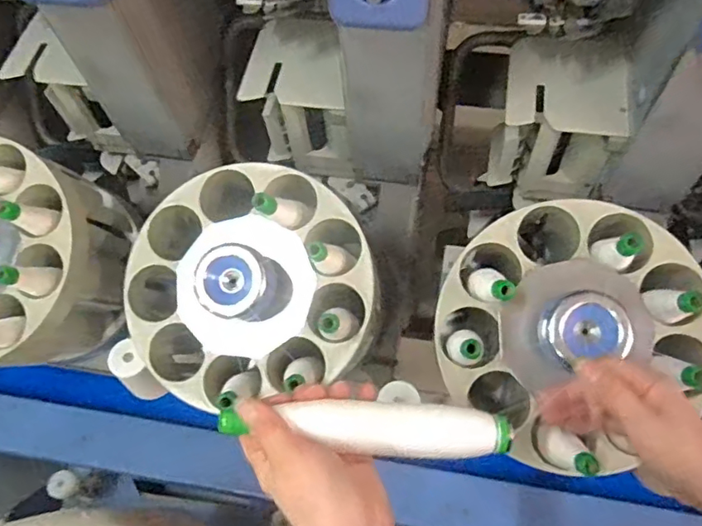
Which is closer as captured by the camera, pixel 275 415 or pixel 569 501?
pixel 275 415

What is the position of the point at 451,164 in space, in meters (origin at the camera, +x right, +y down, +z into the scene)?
(0.150, -0.147, 0.822)

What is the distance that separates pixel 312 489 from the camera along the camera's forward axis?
1.052 ft

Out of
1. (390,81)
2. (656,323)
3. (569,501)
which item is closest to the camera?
(656,323)

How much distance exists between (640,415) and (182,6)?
0.66 meters

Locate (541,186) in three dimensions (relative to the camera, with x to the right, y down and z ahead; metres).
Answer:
(0.268, -0.107, 0.772)

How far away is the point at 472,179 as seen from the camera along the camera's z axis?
32.88 inches

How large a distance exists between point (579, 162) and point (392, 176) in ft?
0.81

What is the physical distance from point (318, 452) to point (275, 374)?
0.21 metres

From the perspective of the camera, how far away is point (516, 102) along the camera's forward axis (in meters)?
0.66

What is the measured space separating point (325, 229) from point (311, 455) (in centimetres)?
26.8

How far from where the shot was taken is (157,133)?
74.0cm

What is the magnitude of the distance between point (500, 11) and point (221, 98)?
1.324 feet

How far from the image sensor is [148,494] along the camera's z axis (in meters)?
1.17

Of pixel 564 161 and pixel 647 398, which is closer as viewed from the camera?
pixel 647 398

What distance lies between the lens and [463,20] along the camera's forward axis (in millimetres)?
749

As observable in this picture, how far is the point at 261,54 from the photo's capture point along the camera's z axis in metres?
0.70

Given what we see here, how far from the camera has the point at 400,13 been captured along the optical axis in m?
0.50

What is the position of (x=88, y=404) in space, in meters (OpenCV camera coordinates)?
(-0.544, 0.294, 1.135)

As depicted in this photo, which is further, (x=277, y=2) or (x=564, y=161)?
(x=564, y=161)

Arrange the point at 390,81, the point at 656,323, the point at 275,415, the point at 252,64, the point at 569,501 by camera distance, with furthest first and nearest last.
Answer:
the point at 569,501, the point at 252,64, the point at 390,81, the point at 656,323, the point at 275,415

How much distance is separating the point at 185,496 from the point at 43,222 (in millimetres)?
794

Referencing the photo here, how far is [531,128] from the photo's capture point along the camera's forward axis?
0.72 meters
